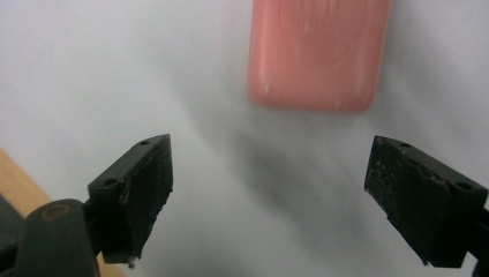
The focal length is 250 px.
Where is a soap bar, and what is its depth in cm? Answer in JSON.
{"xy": [318, 52], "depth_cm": 9.5}
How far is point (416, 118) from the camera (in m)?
0.126
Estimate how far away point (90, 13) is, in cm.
13.0
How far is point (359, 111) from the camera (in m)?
0.102
